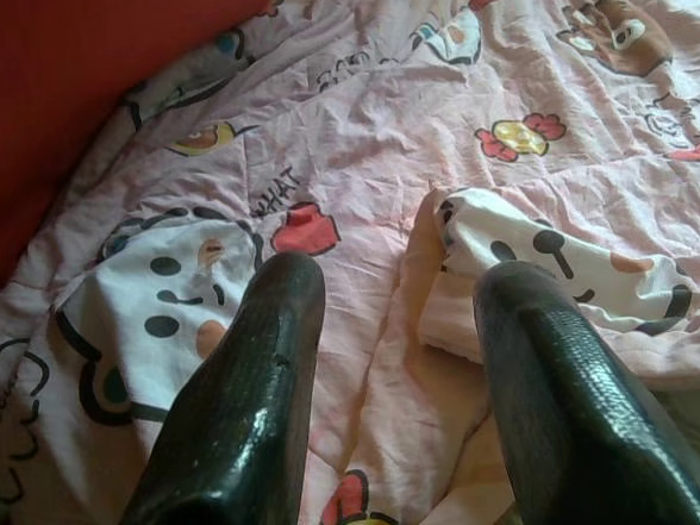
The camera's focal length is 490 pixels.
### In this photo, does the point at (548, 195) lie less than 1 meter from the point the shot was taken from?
yes

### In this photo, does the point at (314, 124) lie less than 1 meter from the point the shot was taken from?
yes

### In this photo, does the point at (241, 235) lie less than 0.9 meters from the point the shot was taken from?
yes

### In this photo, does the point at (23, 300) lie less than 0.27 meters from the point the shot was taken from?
no

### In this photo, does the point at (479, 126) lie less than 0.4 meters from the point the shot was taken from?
no

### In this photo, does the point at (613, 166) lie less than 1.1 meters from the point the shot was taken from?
yes

